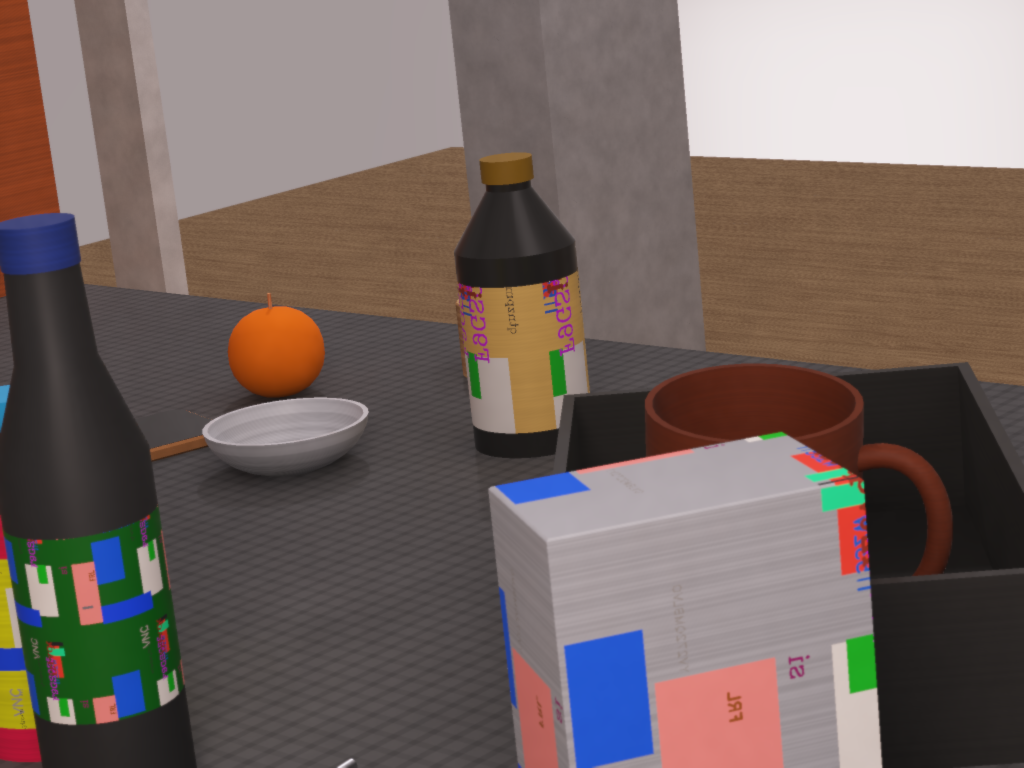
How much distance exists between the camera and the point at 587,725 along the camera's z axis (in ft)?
2.215

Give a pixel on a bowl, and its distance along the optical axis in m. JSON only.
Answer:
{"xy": [287, 428], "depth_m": 1.356}

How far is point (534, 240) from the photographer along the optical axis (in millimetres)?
1263

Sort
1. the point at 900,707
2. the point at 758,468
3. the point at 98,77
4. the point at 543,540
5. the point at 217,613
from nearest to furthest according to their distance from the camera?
the point at 543,540 < the point at 758,468 < the point at 900,707 < the point at 217,613 < the point at 98,77

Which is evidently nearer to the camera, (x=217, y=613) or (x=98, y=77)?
(x=217, y=613)

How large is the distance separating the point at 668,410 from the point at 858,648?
0.240 metres

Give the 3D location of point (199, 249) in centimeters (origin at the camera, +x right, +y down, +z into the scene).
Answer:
(-84.7, -36.5, 611.2)

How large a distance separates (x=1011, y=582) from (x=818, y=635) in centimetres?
15.9

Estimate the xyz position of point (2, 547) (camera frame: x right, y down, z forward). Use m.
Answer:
(-0.206, 0.066, 0.912)

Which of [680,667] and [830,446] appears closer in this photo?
[680,667]

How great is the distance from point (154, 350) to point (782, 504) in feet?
3.382

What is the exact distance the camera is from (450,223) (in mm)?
6108

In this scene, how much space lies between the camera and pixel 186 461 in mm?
1354

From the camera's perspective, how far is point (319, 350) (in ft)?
4.812

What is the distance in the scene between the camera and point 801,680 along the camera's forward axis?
0.694 m

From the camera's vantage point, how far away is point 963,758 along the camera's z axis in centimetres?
84.3

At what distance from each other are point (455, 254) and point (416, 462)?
0.123m

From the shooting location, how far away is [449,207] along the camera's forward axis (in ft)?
20.823
